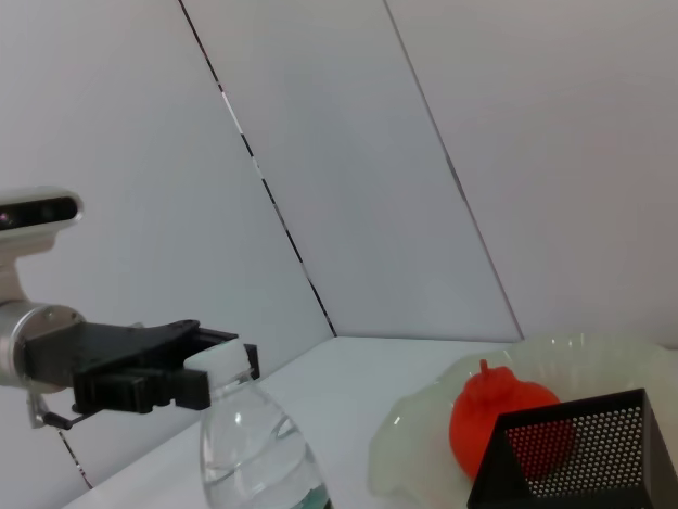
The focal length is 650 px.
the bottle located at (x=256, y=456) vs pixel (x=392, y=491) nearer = bottle located at (x=256, y=456)
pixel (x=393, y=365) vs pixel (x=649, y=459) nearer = pixel (x=649, y=459)
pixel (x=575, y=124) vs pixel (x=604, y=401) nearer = pixel (x=604, y=401)
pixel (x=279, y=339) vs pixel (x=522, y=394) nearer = pixel (x=522, y=394)
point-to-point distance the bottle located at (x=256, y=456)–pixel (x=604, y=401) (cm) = 17.8
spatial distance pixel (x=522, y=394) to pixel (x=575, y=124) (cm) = 22.5
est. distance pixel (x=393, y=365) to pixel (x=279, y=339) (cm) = 24.7
